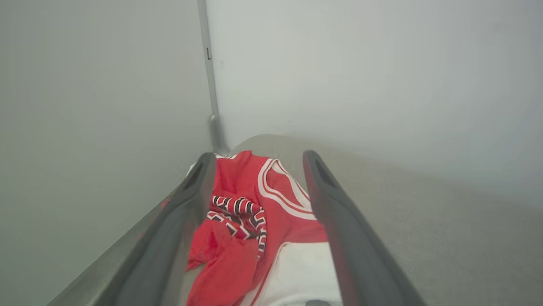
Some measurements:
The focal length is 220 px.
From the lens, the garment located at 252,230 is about 286 millimetres away.
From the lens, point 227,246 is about 218 millimetres away.
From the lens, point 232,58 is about 665 millimetres away.
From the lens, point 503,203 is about 379 millimetres away.
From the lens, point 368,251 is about 60 millimetres away.
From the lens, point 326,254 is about 258 millimetres away.
